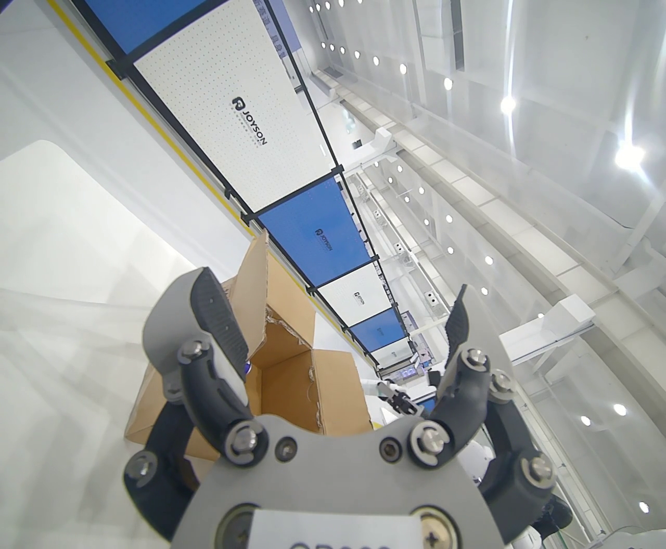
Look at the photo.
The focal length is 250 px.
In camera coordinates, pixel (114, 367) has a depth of 0.3 meters.
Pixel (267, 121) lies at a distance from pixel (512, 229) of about 5.6 meters.
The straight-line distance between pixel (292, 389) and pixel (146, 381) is 0.3 meters.
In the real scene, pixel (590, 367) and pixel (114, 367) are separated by 7.2 meters, point to point.
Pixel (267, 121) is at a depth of 2.1 meters.
